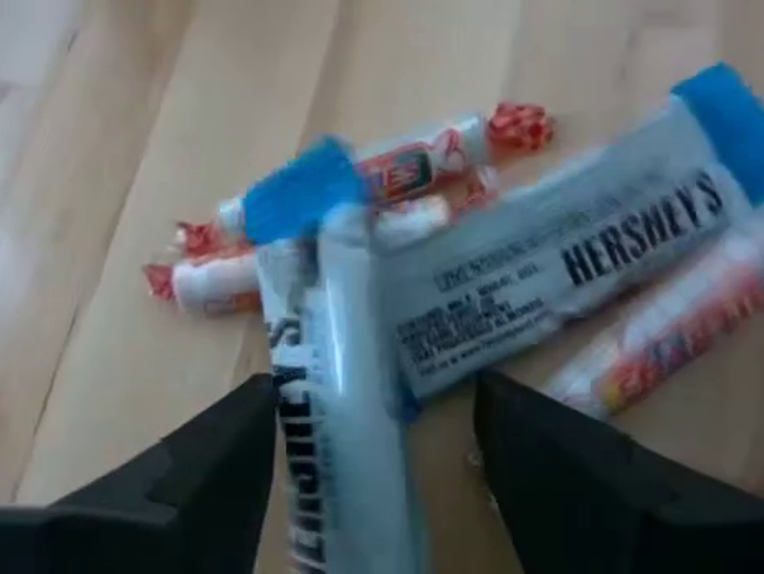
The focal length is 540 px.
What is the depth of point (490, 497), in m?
0.103
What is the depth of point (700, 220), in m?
0.094
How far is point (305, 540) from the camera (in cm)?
9.7
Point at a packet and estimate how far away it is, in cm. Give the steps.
Pixel: (584, 232)
Edges: (547, 179), (614, 293)
Size in pixels = sqrt((614 - 547)**2 + (293 - 179)**2) = 132 px
Physical size ~ 2.4 cm
Distance from the camera = focal length * physical size / size in pixels = 540 * 2.4 / 132 = 9.8 cm
